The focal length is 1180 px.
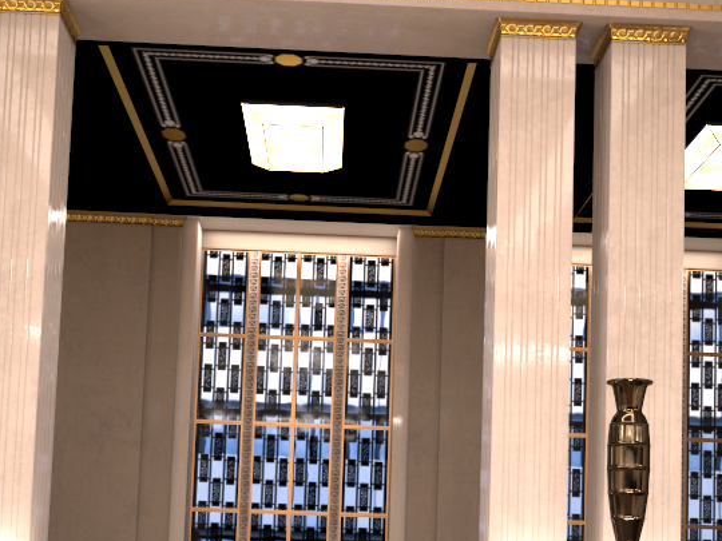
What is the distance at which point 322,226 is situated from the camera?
18121 mm

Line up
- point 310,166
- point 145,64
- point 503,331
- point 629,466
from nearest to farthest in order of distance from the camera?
point 629,466
point 503,331
point 145,64
point 310,166

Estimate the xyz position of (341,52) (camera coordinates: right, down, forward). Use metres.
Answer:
(-0.19, -2.13, 12.28)

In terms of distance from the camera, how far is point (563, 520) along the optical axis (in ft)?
33.9

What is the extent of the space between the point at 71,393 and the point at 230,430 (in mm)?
2406

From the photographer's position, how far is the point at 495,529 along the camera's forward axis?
10281 millimetres

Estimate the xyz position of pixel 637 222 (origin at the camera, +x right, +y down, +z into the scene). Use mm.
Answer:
(2536, -428, 11024)

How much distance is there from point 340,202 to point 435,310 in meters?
2.11

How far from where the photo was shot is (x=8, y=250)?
1079 cm

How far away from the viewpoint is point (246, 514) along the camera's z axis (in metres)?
17.4

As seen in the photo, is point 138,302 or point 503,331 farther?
point 138,302

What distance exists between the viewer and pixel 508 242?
10.9 metres

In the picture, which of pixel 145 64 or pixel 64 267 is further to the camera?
pixel 64 267

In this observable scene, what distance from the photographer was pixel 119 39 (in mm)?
12179

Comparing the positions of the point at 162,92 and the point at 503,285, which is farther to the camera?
the point at 162,92

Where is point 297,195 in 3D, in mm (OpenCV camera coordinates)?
(-905, -1039, 17242)

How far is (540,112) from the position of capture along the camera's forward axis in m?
11.3

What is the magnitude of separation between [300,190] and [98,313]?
3.50 metres

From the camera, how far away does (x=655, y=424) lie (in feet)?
34.7

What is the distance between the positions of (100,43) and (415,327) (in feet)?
23.0

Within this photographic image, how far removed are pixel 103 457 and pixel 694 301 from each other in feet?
30.6

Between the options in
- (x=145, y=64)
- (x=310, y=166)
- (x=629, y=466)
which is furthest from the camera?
(x=310, y=166)

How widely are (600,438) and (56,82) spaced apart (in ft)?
19.5
